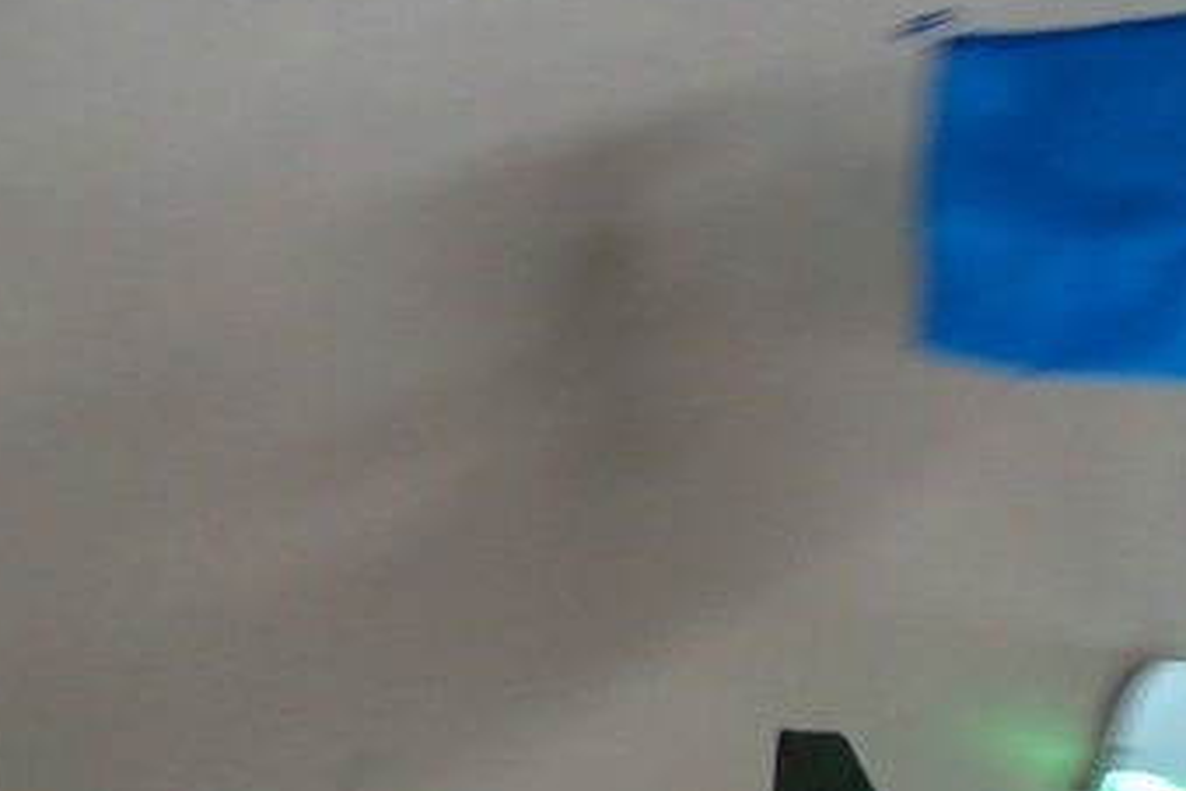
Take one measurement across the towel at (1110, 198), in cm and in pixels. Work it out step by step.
True span ~ 14.1 cm
Opposite edges: (1110, 26), (1110, 376)
Apparent span = 376 - 26 = 350 px
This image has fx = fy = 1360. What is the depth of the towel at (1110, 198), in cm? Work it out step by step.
Depth = focal length * true span / apparent span = 1360 * 14.1 / 350 = 54.8 cm
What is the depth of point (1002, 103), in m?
0.57
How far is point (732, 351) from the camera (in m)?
0.81
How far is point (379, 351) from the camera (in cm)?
67.1
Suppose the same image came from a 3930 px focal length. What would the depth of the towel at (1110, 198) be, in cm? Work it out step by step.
Depth = focal length * true span / apparent span = 3930 * 14.1 / 350 = 158.3 cm
